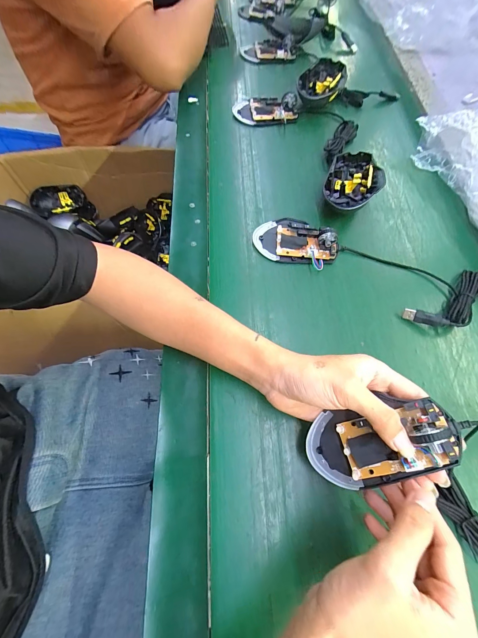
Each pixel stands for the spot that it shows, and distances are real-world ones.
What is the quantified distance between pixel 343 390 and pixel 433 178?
0.425 meters

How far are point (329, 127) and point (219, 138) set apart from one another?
0.190 meters

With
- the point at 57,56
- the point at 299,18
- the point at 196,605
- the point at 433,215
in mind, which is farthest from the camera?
the point at 299,18

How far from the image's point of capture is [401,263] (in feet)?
1.212

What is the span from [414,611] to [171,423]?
21.9 centimetres

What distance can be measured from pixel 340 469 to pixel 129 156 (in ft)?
2.442

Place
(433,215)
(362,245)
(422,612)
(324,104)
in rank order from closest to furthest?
(422,612), (362,245), (433,215), (324,104)

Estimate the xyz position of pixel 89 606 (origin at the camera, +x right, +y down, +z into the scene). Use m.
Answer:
(-0.149, 0.287, 0.275)

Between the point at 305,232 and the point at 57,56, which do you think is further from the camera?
the point at 57,56

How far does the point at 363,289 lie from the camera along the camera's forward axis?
1.164ft

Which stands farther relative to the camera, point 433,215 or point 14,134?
point 14,134

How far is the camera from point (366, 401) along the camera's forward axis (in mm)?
204

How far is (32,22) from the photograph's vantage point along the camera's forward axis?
517 millimetres

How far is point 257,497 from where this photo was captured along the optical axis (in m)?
0.257

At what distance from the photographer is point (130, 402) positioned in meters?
0.374

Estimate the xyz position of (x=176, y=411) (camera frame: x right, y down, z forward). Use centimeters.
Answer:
(-6.4, 9.5, 28.6)

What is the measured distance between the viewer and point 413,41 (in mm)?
572

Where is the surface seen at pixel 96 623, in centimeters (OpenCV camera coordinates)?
(-14.2, 30.3, 27.4)

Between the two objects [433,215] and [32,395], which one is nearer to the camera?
[32,395]

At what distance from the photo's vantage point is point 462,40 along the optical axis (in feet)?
1.960

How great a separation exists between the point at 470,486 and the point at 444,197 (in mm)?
402

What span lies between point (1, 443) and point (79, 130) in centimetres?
71.2

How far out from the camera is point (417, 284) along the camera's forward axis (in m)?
0.356
